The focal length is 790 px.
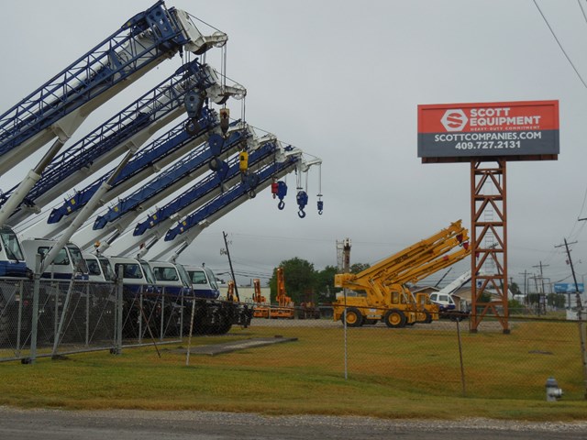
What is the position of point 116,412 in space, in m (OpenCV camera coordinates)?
(-2.54, 2.75, 11.28)

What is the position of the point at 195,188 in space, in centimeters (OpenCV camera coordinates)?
(-507, -164, 4088)

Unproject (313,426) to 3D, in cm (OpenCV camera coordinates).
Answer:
(26, 273, 1038)

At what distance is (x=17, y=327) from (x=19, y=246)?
8.52m

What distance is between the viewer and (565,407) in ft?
40.2

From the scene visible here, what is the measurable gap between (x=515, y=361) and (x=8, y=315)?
1244 centimetres

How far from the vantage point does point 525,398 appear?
51.0 ft

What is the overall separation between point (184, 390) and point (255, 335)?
61.3 feet

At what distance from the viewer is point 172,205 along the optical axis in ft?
131

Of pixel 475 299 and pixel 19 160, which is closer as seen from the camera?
pixel 19 160

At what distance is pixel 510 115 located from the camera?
3850 cm

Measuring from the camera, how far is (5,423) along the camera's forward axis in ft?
33.2

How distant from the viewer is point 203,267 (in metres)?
35.8

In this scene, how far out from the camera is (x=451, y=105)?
39.3m

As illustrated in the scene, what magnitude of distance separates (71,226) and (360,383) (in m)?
14.1

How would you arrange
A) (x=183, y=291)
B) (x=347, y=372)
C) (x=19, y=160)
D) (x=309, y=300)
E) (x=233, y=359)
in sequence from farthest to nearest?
1. (x=309, y=300)
2. (x=183, y=291)
3. (x=19, y=160)
4. (x=233, y=359)
5. (x=347, y=372)

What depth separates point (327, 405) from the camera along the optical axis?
11914mm

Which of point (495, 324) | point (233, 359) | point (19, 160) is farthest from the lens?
point (495, 324)

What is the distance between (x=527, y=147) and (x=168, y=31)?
20709 mm

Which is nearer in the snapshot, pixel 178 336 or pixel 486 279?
pixel 178 336

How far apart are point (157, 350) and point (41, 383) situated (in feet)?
23.8

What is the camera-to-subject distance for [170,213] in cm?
3975

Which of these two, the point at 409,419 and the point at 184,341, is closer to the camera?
the point at 409,419
